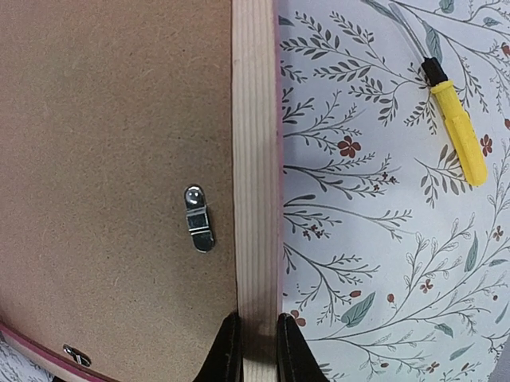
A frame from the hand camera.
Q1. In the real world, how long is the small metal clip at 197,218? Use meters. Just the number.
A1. 0.035

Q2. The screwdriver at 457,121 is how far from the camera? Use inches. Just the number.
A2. 5.8

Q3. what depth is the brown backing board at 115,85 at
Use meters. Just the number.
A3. 0.142

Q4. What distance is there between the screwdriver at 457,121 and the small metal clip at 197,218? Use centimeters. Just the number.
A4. 18.1

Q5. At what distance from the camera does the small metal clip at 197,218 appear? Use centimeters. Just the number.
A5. 13.8

